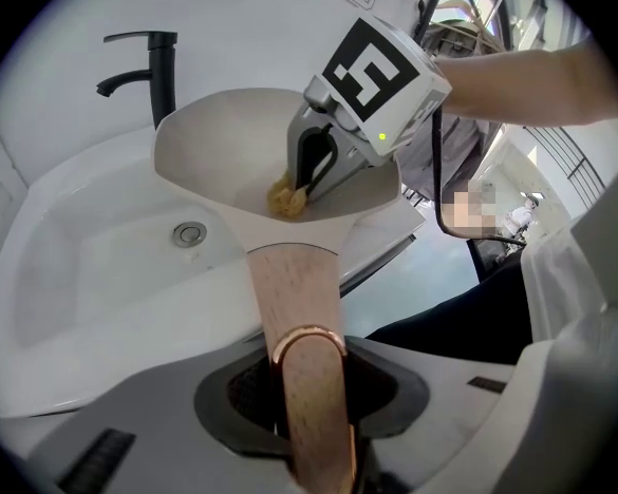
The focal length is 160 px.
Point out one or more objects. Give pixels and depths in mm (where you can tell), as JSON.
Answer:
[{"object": "black faucet", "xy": [163, 78]}, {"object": "drain", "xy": [189, 234], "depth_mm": 245}, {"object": "pan", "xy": [223, 144]}]

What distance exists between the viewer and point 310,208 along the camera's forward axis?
0.713 ft

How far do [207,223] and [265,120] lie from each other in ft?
0.701

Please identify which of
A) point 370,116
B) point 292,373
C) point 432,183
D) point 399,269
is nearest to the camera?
point 292,373

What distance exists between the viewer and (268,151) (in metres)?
0.249

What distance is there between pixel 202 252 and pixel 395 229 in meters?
0.301

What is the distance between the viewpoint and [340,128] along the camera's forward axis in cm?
13.1

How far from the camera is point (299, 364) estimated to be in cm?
7.6

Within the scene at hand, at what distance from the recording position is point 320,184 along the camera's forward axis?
0.183 metres

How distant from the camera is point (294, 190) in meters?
0.204

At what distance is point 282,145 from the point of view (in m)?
0.258

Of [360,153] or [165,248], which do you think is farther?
[165,248]

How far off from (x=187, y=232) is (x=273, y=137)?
0.228 meters

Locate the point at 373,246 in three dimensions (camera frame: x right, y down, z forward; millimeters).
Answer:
(77, -1, 183)

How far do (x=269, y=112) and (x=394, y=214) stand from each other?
0.279m

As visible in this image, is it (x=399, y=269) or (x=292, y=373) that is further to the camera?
(x=399, y=269)

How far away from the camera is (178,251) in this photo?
22.1 cm

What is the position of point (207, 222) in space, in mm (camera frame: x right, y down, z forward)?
(-190, -48, 270)
